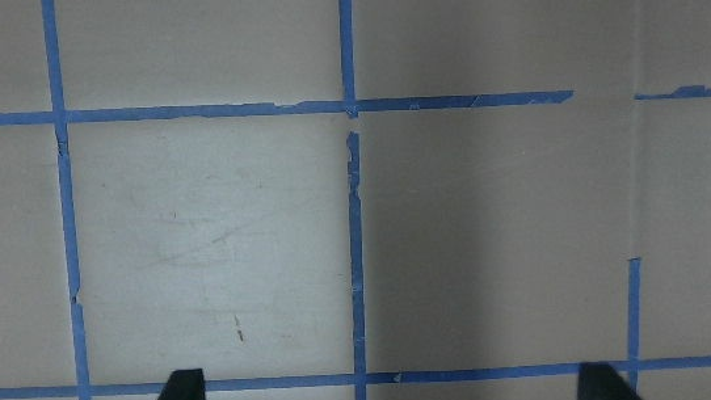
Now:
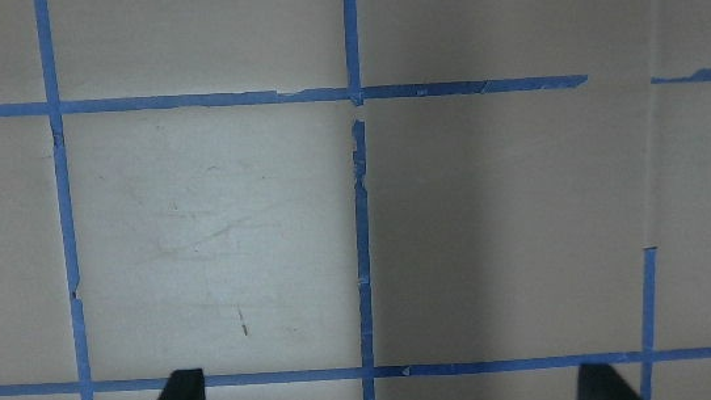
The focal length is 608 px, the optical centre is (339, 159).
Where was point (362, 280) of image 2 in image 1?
[355, 287]
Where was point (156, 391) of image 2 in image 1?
[155, 394]
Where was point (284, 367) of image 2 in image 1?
[278, 373]
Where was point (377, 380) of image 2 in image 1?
[369, 387]
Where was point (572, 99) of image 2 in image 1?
[559, 113]
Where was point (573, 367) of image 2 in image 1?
[563, 374]
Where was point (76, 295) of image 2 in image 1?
[77, 300]
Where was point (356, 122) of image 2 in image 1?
[350, 134]
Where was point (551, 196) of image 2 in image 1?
[539, 207]
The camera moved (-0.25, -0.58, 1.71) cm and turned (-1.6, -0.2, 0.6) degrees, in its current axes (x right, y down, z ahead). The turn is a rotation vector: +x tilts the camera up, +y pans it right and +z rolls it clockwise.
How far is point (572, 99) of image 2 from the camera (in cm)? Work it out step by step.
In image 1: (559, 113)
Lens distortion: small
With the camera's turn undone = (559, 113) rotated by (1.6, 0.2, -0.6) degrees = (561, 93)
Parallax in x = 561 − 572 = -11 px
Pixels from centre = 561 − 339 = 222 px
Depth = (focal length × move right − pixels from centre × move ahead) / parallax = (608 × (-0.25) − 222 × 1.71) / (-11) = (-152 − 379.62) / (-11) = -531.62 / (-11) = 48.3 cm
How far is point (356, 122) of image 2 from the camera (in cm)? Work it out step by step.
In image 1: (350, 134)
Lens distortion: small
With the camera's turn undone = (350, 134) rotated by (1.6, 0.2, -0.6) degrees = (352, 117)
Parallax in y = 117 − 122 = -5 px, too small to triangulate
Depth by eye ≈ 49.1 cm
